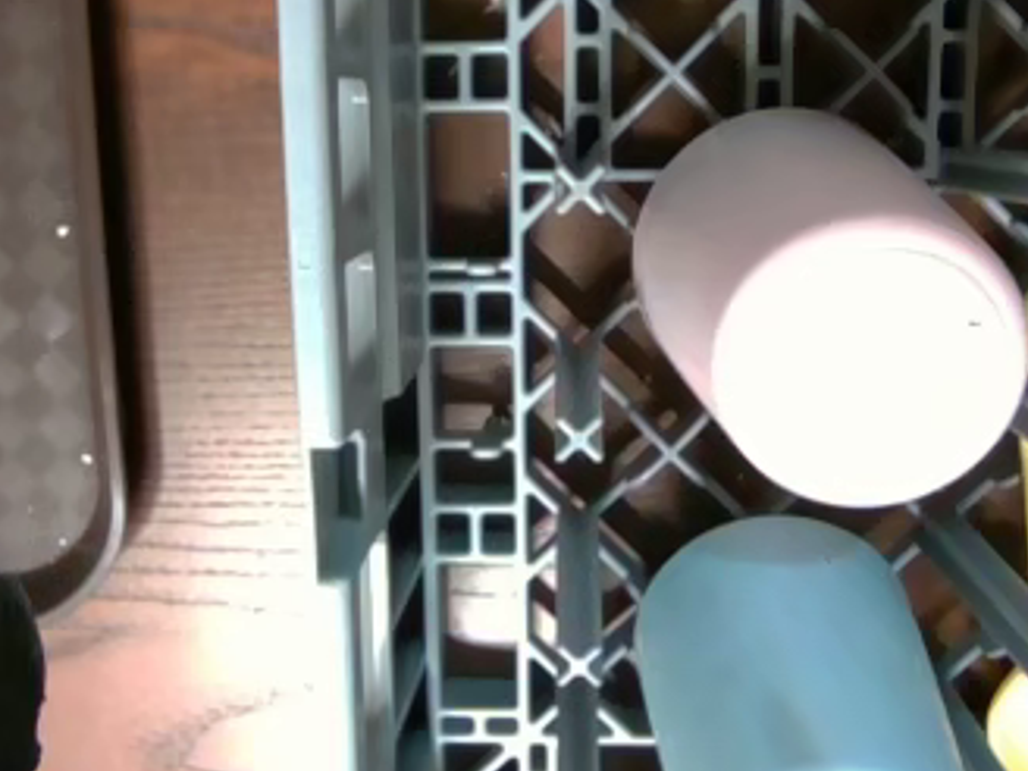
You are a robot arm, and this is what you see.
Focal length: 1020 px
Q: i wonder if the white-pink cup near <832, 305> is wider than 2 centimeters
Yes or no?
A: Yes.
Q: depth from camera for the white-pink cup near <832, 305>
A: About 0.178 meters from the camera.
